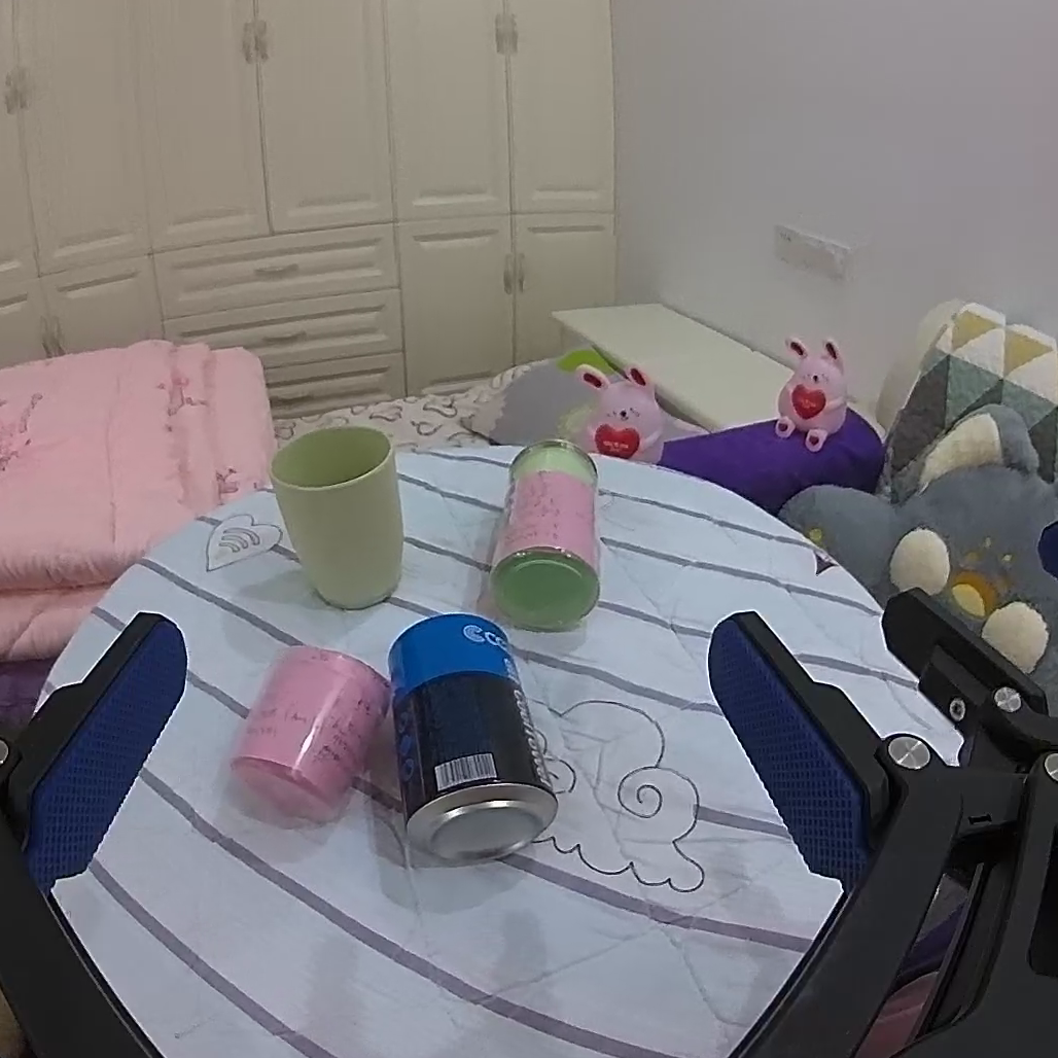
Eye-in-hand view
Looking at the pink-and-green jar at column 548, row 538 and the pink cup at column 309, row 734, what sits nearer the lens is the pink cup.
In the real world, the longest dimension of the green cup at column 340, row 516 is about 120mm.
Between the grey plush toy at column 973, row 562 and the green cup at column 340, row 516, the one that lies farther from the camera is the grey plush toy.
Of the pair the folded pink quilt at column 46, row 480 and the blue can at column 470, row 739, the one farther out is the folded pink quilt.
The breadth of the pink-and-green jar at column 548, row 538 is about 61mm.
